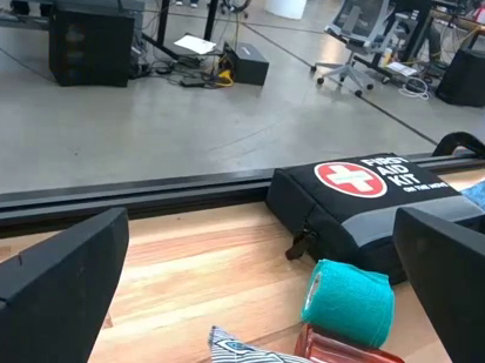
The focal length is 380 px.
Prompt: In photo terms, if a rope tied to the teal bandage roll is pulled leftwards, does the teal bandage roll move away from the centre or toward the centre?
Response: toward the centre

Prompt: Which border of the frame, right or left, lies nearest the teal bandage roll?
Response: right

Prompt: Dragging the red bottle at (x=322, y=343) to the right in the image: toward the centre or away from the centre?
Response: away from the centre

